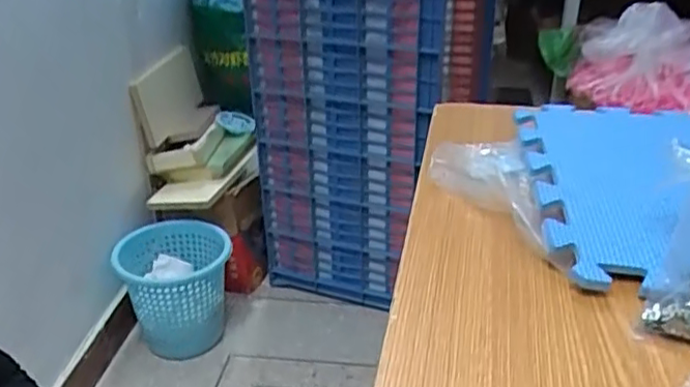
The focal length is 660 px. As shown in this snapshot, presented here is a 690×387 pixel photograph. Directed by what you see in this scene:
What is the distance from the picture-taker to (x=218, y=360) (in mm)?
1599

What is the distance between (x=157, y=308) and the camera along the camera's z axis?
1.544 meters

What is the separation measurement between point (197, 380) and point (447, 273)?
1.200 metres

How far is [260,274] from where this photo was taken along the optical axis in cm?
194.5

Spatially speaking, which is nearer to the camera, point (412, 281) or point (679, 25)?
point (412, 281)

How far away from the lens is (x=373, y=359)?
155.7cm

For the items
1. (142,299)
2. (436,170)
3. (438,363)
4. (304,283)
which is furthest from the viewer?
(304,283)

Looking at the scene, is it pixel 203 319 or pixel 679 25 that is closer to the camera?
pixel 203 319

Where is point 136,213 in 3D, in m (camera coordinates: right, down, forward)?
(-0.538, 0.052, 1.706)

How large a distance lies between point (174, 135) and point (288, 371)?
831 mm

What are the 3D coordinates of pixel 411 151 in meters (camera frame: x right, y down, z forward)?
(0.163, -0.103, 1.619)

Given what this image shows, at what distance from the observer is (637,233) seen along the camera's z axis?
49.2 centimetres

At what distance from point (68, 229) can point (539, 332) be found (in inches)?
57.92

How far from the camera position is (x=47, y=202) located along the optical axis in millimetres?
1680

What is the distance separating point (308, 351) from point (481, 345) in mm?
1300

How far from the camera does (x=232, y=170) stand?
6.196 feet

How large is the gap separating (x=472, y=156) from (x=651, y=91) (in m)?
1.663

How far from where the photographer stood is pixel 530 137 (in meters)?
0.665

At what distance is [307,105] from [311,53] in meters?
0.132

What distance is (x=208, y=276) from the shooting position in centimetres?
162.0

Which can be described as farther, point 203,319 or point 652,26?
point 652,26

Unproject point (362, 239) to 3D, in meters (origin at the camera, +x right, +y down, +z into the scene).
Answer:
(0.045, 0.123, 1.760)

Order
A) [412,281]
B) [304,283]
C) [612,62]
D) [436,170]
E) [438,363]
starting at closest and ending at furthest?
[438,363]
[412,281]
[436,170]
[304,283]
[612,62]
